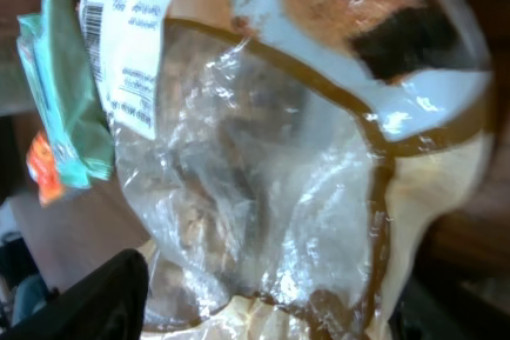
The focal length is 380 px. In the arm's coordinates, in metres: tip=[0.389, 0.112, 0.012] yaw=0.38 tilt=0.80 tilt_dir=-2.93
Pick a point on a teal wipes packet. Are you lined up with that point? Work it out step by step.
Teal wipes packet: at (54, 55)
Where the gripper would land if it went straight down: (300, 250)
Error right in the image: about -0.180 m
Error up in the image: about 0.037 m
Image right, in the arm's axes = (cos(yaw), sin(yaw)) = (cos(0.38), sin(0.38)) = (0.929, 0.371)
Image up, in the arm's axes = (-sin(yaw), cos(yaw)) = (-0.371, 0.929)
Move = error right * image right + error up * image up = -0.180 * (0.929, 0.371) + 0.037 * (-0.371, 0.929) = (-0.181, -0.032) m
Target = tip + move = (0.389, 0.112) + (-0.181, -0.032) = (0.208, 0.080) m
Length of the move = sqrt((-0.181)^2 + (-0.032)^2) = 0.184 m
Lined up (within 0.02 m)? 0.184 >= 0.02, so no
